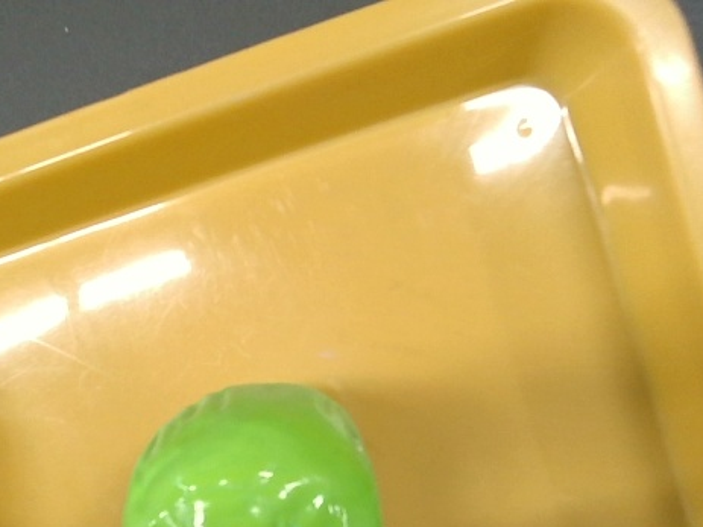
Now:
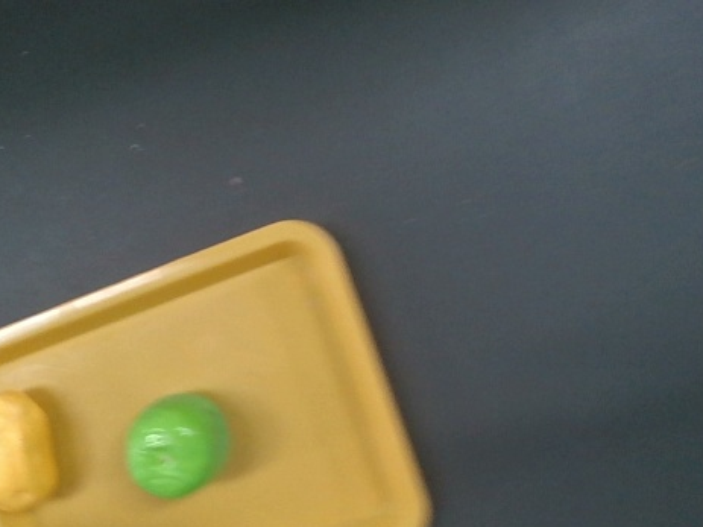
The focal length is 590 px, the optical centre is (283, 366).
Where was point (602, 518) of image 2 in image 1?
out of view
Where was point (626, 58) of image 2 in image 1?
out of view
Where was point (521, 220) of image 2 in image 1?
out of view
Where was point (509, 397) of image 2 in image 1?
out of view
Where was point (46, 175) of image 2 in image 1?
out of view
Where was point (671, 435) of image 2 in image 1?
out of view
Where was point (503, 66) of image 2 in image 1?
out of view
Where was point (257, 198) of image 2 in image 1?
out of view
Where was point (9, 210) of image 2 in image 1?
out of view
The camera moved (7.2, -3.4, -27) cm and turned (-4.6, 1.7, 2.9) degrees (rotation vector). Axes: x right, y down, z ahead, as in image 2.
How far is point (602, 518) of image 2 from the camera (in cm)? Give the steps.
In image 1: out of view, so can't triangulate
Depth by eye ≈ 46.0 cm
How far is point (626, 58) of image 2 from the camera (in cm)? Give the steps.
In image 1: out of view, so can't triangulate
Depth by eye ≈ 42.2 cm
